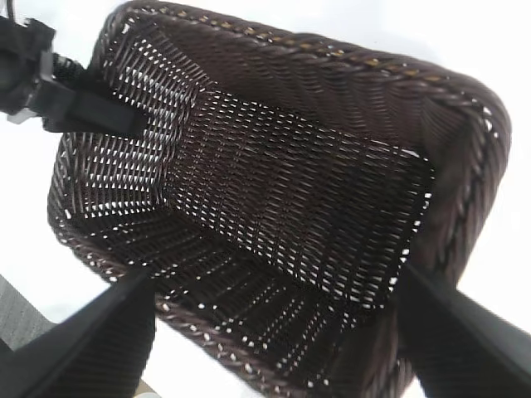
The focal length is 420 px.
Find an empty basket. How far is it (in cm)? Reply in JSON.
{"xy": [332, 83], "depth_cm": 27.1}
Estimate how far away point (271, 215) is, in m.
0.351
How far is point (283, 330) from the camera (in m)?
0.263
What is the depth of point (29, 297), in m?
0.485
